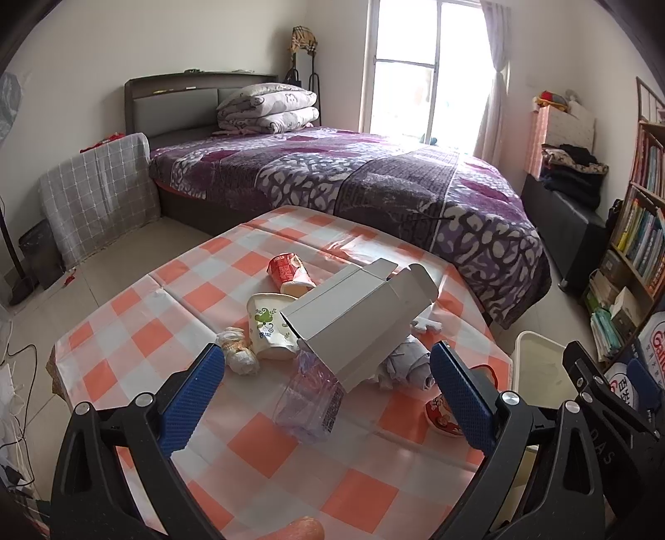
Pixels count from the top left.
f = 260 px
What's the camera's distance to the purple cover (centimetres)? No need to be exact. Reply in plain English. The purple cover appears at a camera distance of 55 cm.
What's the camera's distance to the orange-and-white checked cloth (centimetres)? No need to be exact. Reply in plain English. The orange-and-white checked cloth appears at a camera distance of 19 cm.
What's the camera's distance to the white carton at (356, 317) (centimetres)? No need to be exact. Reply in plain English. The white carton at (356, 317) appears at a camera distance of 24 cm.
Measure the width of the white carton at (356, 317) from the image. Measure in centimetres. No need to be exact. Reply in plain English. The true width of the white carton at (356, 317) is 10 cm.
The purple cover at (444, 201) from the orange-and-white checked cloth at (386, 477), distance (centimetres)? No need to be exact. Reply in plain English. From the purple cover at (444, 201) to the orange-and-white checked cloth at (386, 477) it is 56 cm.
